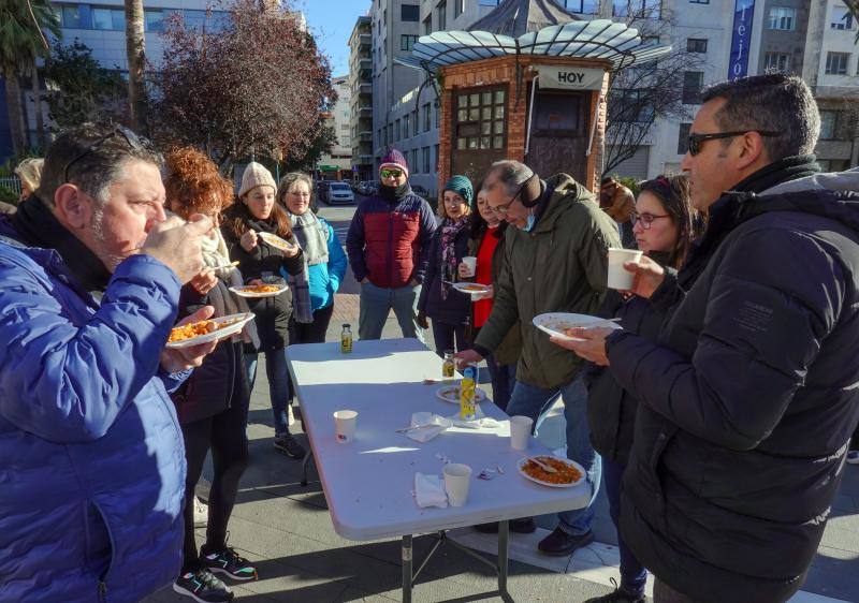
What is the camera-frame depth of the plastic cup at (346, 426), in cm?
224.8
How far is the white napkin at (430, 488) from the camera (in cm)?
183.6
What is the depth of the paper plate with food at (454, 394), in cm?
271.9
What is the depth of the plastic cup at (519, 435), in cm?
220.7
